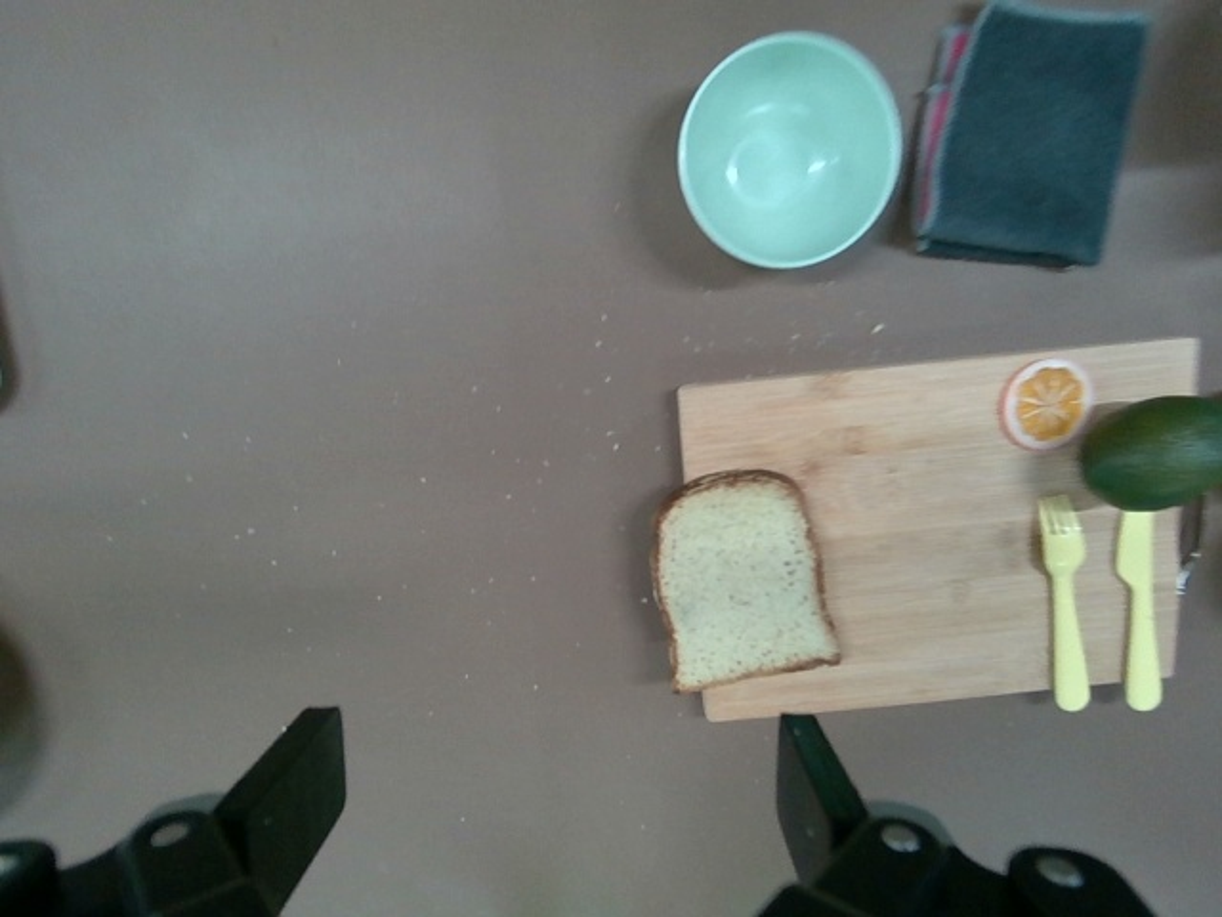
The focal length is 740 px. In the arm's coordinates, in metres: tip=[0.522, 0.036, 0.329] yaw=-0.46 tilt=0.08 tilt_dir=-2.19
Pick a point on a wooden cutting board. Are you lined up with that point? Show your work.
Wooden cutting board: pixel (909, 472)
Going straight down, the gripper lands at: (601, 451)
Gap right in the picture ~ 0.202 m
Gap up in the picture ~ -0.013 m
Picture right, in the arm's axes = (cos(yaw), sin(yaw)) = (cos(-0.46), sin(-0.46)) = (0.896, -0.444)
Picture up, in the arm's axes = (-sin(yaw), cos(yaw)) = (0.444, 0.896)
Move = gap right * picture right + gap up * picture up = 0.202 * (0.896, -0.444) + (-0.013) * (0.444, 0.896) = (0.175, -0.101) m
Target = tip + move = (0.522, 0.036) + (0.175, -0.101) = (0.697, -0.065) m
Length of the move = sqrt(0.175**2 + (-0.101)**2) = 0.202 m
Lined up (within 0.02 m)? 0.202 >= 0.02, so no
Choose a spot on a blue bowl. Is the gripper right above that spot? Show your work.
Blue bowl: pixel (791, 144)
Going straight down, the gripper lands at: (601, 451)
Gap right in the picture ~ 0.116 m
Gap up in the picture ~ 0.188 m
Picture right, in the arm's axes = (cos(yaw), sin(yaw)) = (cos(-0.46), sin(-0.46)) = (0.896, -0.444)
Picture up, in the arm's axes = (-sin(yaw), cos(yaw)) = (0.444, 0.896)
Move = gap right * picture right + gap up * picture up = 0.116 * (0.896, -0.444) + 0.188 * (0.444, 0.896) = (0.187, 0.117) m
Target = tip + move = (0.522, 0.036) + (0.187, 0.117) = (0.709, 0.153) m
Length of the move = sqrt(0.187**2 + 0.117**2) = 0.221 m
Lined up (within 0.02 m)? 0.221 >= 0.02, so no
